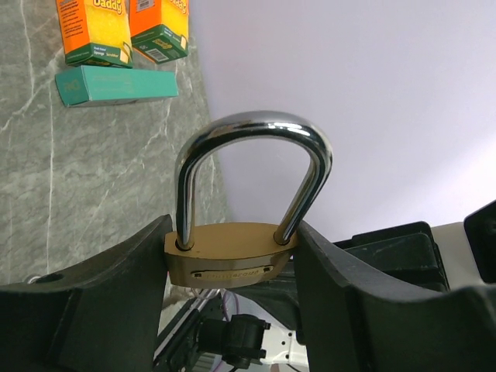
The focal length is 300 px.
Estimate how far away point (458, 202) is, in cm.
63.0
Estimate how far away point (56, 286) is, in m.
0.07
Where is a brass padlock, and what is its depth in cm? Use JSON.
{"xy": [238, 253], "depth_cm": 12.0}
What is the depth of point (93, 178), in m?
0.41
